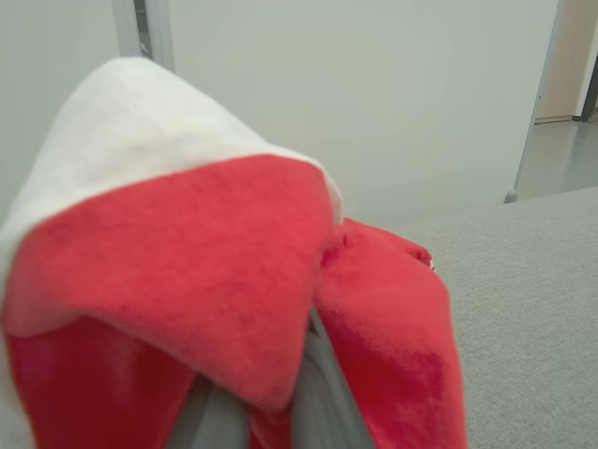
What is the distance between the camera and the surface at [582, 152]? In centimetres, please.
roughly 259.7 centimetres

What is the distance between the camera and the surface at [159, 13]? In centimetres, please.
roughly 58.4 centimetres

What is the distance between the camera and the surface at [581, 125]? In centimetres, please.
roughly 329.1 centimetres

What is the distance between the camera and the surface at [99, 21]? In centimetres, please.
roughly 54.8 centimetres

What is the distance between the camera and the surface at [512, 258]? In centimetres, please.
roughly 46.0 centimetres

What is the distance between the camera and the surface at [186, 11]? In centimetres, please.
roughly 59.7 centimetres

